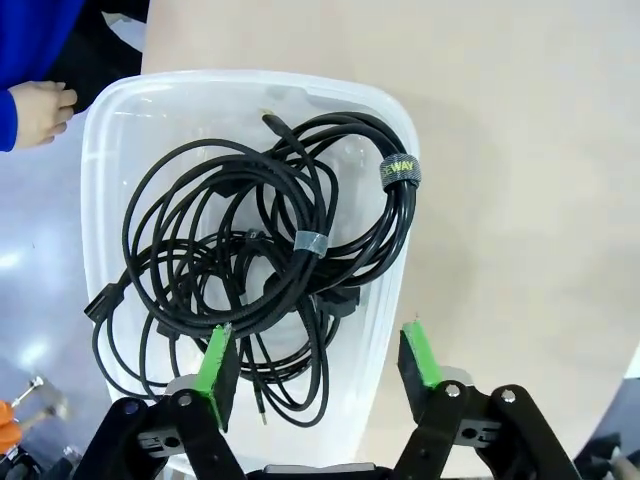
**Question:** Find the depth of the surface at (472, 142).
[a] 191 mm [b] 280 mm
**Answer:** b

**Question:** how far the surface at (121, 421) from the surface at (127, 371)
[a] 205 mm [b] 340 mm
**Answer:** a

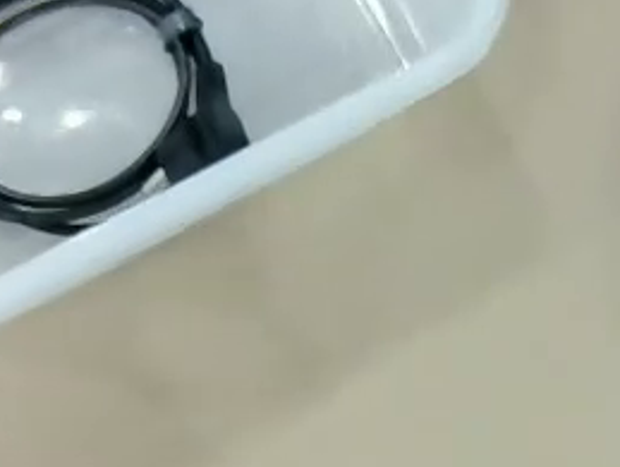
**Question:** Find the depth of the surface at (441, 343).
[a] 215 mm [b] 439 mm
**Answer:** b

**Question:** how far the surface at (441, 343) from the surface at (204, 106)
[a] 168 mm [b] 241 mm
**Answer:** a

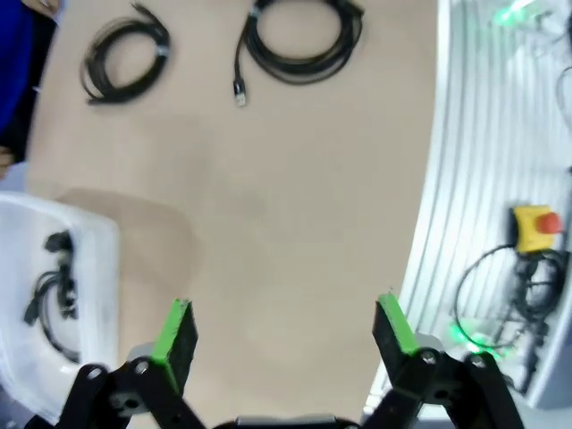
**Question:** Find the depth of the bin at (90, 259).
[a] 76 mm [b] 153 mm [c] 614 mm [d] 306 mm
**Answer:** d

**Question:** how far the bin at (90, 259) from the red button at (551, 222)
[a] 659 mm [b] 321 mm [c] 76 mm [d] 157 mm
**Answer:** a

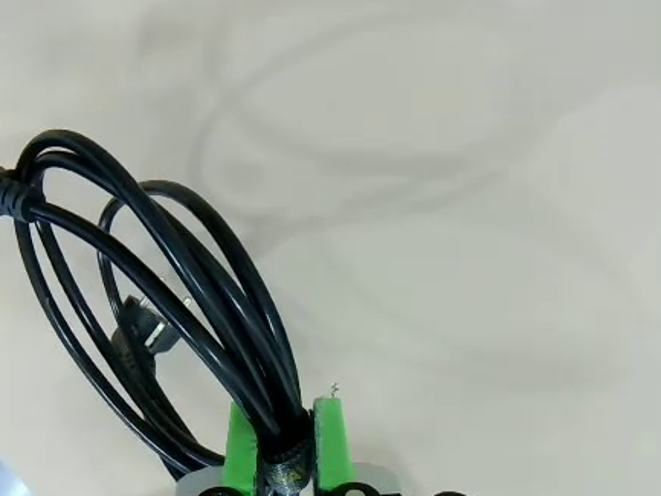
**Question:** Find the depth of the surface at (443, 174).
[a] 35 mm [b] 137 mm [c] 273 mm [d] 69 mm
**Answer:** c

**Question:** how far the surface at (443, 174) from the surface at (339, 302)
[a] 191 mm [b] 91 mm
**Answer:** b

